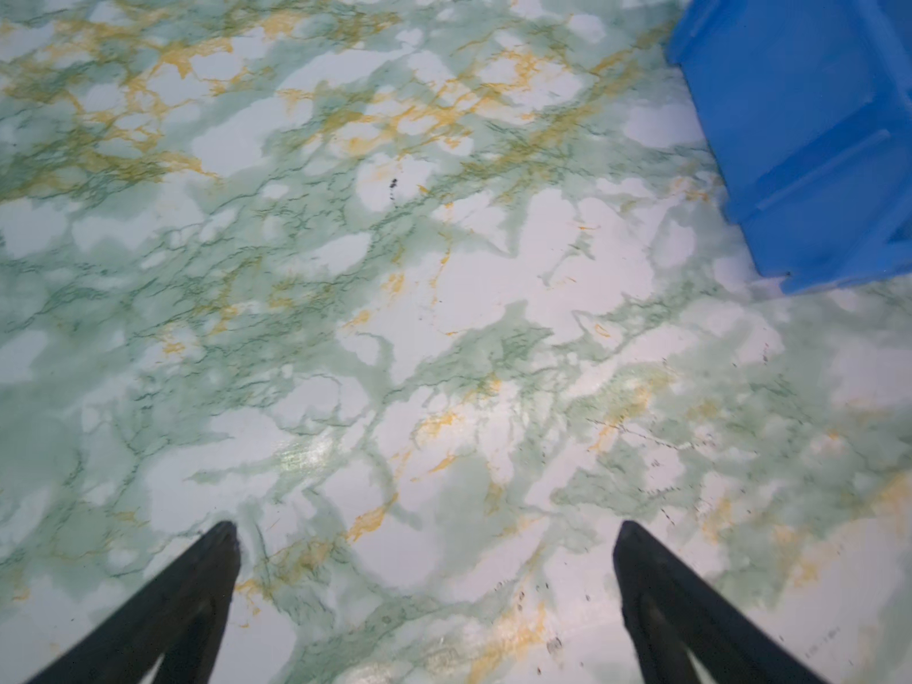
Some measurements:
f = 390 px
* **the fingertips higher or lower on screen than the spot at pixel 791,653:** higher
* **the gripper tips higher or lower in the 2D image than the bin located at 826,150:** lower
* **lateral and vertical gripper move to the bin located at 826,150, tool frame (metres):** right 0.236; up 0.072
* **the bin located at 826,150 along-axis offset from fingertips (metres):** 0.173
